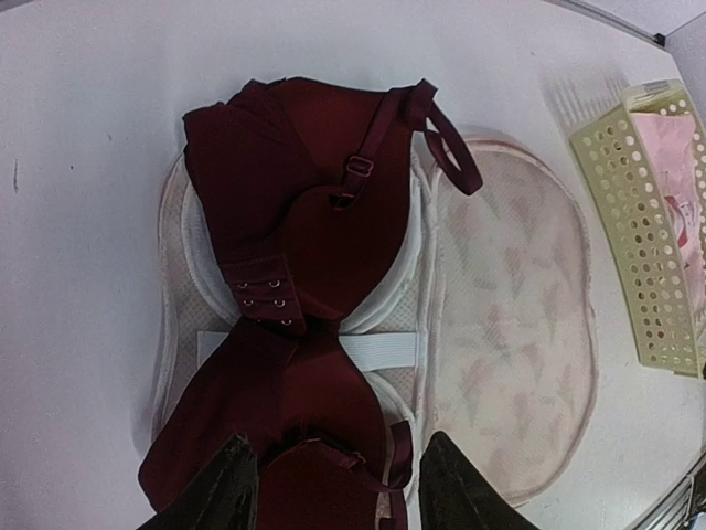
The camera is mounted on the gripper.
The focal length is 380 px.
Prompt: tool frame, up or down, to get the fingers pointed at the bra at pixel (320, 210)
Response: up

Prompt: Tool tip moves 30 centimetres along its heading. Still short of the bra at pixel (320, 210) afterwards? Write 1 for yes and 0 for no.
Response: 0

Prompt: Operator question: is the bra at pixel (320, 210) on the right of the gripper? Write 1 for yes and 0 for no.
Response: 0

